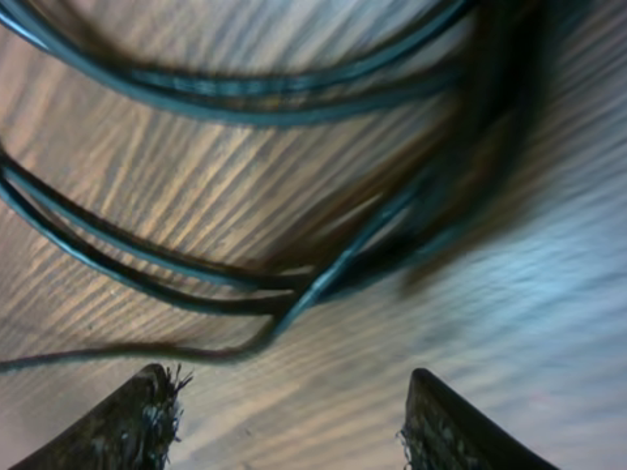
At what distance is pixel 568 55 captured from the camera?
0.069 metres

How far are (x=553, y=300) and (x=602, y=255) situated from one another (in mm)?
15

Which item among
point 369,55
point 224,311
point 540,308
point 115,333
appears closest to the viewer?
point 369,55

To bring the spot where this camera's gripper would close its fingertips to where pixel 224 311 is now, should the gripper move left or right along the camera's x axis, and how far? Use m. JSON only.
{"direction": "left", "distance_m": 0.024}

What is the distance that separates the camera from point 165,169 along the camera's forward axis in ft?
0.350

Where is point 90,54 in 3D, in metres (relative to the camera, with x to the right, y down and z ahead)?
(-0.050, -0.041, 0.093)

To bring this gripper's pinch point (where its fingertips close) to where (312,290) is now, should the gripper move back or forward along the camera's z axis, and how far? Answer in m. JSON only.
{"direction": "forward", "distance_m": 0.020}

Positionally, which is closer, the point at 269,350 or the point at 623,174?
the point at 623,174

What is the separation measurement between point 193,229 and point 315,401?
0.076m

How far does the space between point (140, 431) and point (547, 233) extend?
8.7cm

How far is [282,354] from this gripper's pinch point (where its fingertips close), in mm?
44

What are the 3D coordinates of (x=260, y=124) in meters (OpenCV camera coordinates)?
(-0.012, -0.024, 0.092)

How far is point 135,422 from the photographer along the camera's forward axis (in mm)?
70

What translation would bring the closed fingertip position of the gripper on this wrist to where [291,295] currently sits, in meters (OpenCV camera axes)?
(-0.002, -0.017, 0.025)

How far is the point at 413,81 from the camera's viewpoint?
78mm

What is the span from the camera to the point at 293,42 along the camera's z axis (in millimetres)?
80

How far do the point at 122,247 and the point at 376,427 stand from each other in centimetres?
10.4

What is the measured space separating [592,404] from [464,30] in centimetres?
10.0

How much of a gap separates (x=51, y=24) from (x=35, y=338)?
0.148 metres

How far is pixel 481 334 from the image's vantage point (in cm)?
10.9

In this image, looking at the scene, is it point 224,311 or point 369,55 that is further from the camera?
point 224,311

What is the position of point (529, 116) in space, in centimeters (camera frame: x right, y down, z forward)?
(3.8, -2.1, 7.7)

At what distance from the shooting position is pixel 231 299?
0.424 feet

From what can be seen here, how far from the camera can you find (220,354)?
14.9cm

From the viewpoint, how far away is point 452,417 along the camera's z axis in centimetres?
7.1

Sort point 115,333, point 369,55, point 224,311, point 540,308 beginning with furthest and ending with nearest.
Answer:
point 115,333
point 224,311
point 540,308
point 369,55

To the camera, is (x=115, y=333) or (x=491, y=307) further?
(x=115, y=333)
